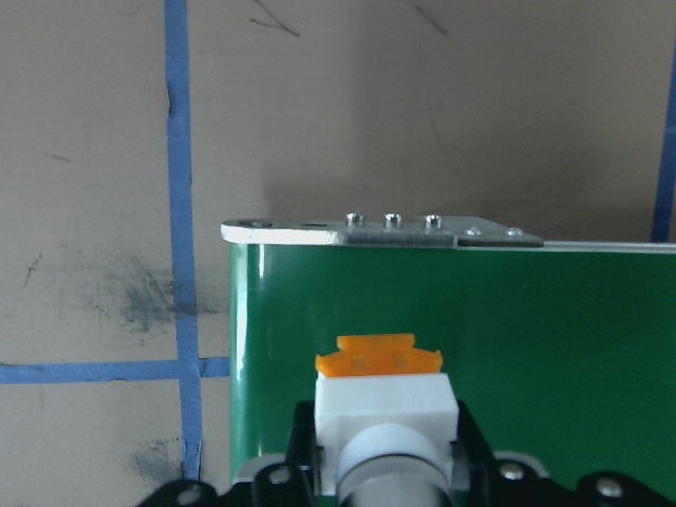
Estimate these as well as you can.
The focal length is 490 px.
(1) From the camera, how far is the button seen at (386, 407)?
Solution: Approx. 12.4 centimetres
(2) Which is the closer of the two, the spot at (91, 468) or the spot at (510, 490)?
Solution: The spot at (510, 490)
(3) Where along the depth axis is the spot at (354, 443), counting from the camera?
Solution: Approx. 12.2 centimetres
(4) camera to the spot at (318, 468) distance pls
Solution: Approx. 13.1 centimetres
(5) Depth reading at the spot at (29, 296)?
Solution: Approx. 23.2 centimetres
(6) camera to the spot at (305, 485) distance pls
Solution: Approx. 11.1 centimetres
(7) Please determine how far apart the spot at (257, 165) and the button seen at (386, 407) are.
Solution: Approx. 14.3 centimetres
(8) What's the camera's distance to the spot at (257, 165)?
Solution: Approx. 23.1 centimetres
